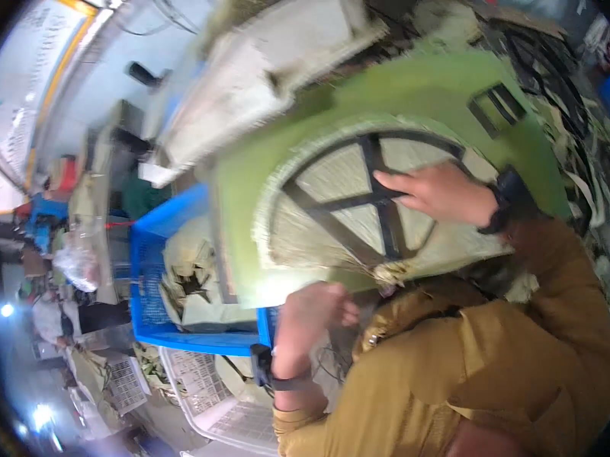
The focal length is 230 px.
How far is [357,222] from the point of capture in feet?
1.173

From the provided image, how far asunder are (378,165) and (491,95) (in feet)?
0.918

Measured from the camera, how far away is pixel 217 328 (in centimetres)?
86.9

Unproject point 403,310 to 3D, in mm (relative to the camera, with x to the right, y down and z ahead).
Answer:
(174, 148, 372)

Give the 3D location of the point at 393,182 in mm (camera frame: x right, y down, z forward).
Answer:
(120, -63, 297)

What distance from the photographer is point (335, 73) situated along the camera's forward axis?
0.414 meters

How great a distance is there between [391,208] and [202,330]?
0.940 m

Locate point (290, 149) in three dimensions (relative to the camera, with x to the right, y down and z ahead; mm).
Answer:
(-27, -147, 419)

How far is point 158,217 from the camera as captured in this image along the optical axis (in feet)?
3.377

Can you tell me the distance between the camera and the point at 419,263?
320mm

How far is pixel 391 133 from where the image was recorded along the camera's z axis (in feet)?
1.164

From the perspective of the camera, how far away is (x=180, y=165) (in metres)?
0.404

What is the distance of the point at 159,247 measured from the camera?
108.8 cm

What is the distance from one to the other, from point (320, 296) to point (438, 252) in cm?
19.1

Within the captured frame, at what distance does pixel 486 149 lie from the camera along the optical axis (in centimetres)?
29.7
